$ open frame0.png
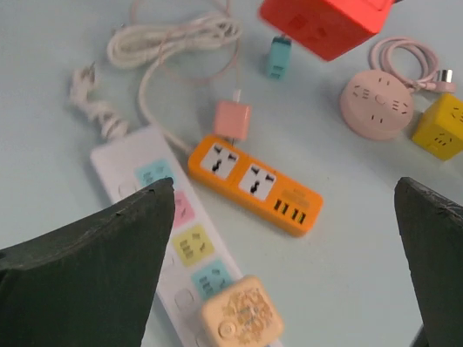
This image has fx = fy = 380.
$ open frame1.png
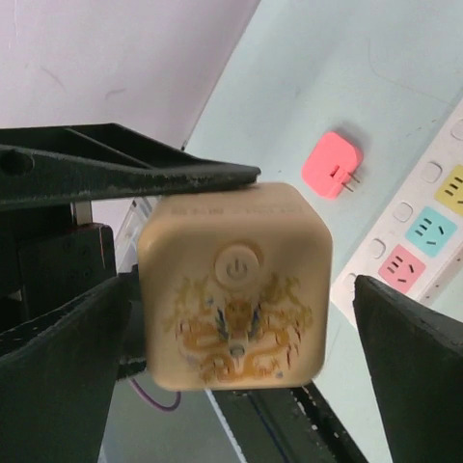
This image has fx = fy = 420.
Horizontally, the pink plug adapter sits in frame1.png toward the right.
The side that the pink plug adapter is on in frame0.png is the right.
